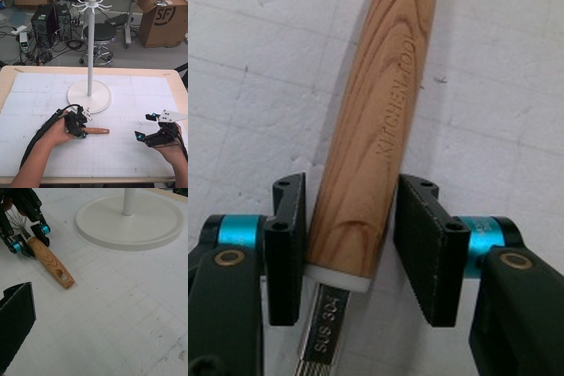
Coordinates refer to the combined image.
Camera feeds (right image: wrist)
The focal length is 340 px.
How far into the scene is the handle @ [379, 116], counting from the camera (centimetres)?
9.4 centimetres
Where along the depth axis is the point at [257, 18], counting from the camera (centimetres)?
11.2 centimetres
how far away is the point at [525, 221] from the camera in this shot
Report lengths in centimetres.
11.9 centimetres
